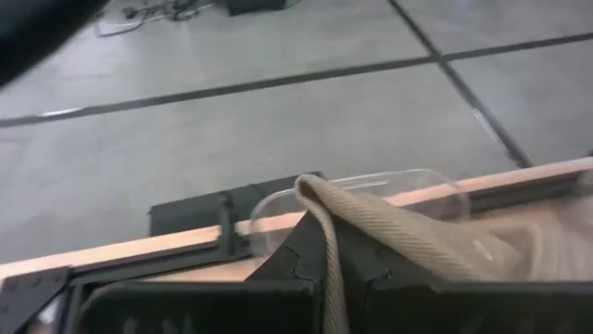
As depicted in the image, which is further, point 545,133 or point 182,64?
point 182,64

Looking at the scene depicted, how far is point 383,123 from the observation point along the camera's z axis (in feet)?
5.349

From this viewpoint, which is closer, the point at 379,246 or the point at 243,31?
the point at 379,246

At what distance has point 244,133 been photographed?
5.377ft

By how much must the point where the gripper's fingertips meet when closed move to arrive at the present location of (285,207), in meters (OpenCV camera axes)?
(-0.024, 0.023, 0.229)

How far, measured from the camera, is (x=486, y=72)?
6.103 ft

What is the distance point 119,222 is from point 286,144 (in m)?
0.860

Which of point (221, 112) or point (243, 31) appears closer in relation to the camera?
point (221, 112)

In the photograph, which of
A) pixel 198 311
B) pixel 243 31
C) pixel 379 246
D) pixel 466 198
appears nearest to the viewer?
pixel 198 311

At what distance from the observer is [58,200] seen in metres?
1.420

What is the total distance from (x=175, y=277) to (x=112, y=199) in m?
1.342

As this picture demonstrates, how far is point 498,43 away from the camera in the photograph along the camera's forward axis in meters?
2.049

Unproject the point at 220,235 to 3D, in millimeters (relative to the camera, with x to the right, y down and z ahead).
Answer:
(-83, 69, 319)

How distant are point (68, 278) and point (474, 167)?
1.574 meters

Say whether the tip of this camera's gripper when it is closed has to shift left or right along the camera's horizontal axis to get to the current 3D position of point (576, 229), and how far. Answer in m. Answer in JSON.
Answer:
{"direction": "right", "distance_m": 0.291}

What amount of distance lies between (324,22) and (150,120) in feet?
4.793

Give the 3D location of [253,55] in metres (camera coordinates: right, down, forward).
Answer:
(-0.312, -0.793, 2.069)

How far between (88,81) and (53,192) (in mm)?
893

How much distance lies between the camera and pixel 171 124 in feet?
5.585

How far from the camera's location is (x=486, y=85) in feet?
5.845

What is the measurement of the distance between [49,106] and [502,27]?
10.185 ft

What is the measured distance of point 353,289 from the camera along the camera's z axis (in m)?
0.071

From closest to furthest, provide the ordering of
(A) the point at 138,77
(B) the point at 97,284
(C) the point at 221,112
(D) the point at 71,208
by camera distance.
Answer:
(B) the point at 97,284
(D) the point at 71,208
(C) the point at 221,112
(A) the point at 138,77

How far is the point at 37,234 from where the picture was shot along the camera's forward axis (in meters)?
1.315

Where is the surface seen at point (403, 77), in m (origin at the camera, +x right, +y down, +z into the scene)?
(0.654, -0.577, 1.864)

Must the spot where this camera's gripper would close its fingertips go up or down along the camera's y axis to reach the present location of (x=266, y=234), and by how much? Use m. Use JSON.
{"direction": "down", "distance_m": 0.049}

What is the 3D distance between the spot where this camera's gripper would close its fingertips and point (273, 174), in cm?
135.8
